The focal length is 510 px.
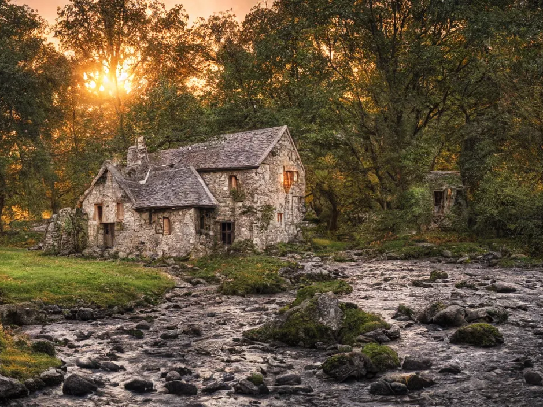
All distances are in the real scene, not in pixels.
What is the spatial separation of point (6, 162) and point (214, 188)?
15.3 meters

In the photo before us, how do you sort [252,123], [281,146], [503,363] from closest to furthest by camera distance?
[503,363] → [281,146] → [252,123]

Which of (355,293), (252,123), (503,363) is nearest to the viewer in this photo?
(503,363)

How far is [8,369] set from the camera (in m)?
10.2

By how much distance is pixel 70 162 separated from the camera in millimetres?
45786

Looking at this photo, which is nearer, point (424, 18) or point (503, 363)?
point (503, 363)

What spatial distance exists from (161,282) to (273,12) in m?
35.5

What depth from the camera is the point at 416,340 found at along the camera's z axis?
13.5m

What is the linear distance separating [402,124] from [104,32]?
88.4 ft

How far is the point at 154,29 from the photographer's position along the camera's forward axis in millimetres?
48501

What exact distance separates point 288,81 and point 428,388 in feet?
125

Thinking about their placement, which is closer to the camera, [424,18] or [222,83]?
[424,18]

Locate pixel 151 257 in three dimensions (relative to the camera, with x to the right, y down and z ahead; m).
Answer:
(-7.65, 3.46, 32.65)

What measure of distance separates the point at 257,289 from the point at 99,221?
56.7 feet

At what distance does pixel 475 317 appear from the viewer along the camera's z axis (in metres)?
15.2

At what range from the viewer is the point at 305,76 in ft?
146

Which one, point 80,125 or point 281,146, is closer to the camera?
point 281,146

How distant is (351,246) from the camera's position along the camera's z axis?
40.8 meters

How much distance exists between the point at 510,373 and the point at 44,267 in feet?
69.0

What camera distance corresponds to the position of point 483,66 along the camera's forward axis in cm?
3531

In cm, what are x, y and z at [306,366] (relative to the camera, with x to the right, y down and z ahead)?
(82, 377, 1187)

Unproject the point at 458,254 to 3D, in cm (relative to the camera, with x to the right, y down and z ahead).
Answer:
(1166, 320, 3205)

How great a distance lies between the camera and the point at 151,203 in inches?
1309
